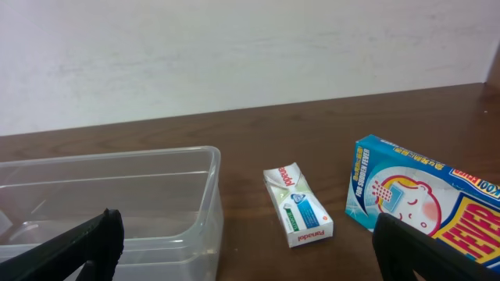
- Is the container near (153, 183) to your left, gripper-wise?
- yes
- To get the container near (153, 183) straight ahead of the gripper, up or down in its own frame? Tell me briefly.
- Move the gripper down.
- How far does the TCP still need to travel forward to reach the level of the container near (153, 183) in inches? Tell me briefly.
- It's 7.6 inches.
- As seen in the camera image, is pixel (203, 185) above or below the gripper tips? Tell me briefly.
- In the camera image, pixel (203, 185) is above the gripper tips.
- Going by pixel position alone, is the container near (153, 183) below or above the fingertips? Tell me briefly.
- In the image, the container near (153, 183) is above the fingertips.
